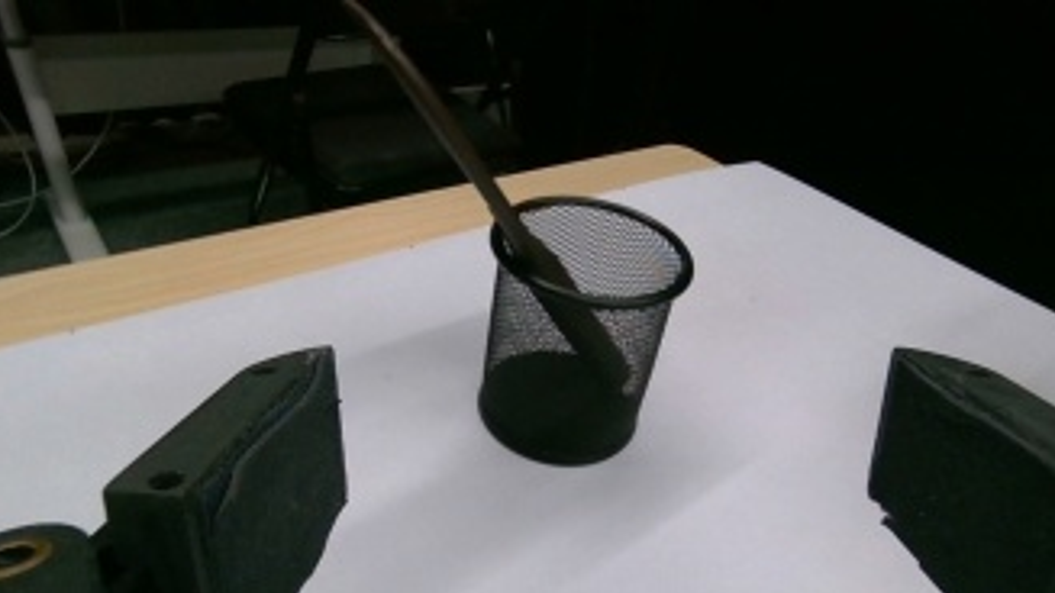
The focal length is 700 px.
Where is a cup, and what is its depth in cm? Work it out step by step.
Location: (562, 391)
Edge pixels: (575, 461), (596, 201)
Size in pixels = sqrt((596 - 575)^2 + (461 - 201)^2) = 261 px
Actual size ≈ 12.6 cm
Distance = focal length * actual size / size in pixels = 700 * 12.6 / 261 = 33.8 cm
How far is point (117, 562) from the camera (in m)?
0.070
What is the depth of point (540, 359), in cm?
30.3
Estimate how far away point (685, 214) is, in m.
0.573
